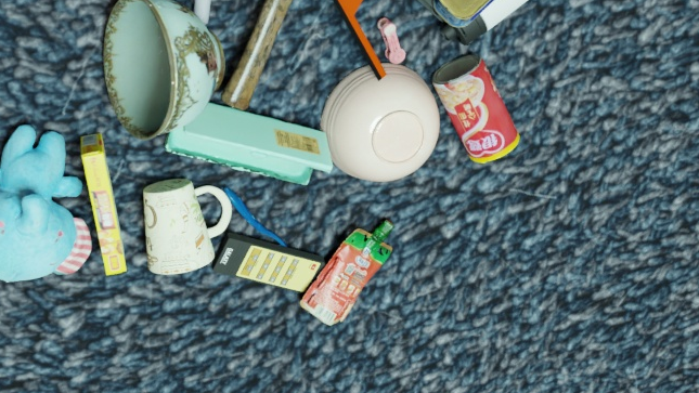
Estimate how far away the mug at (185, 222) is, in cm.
120.0
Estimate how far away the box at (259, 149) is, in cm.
116.8
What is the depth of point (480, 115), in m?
1.19
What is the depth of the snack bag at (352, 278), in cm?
127.5
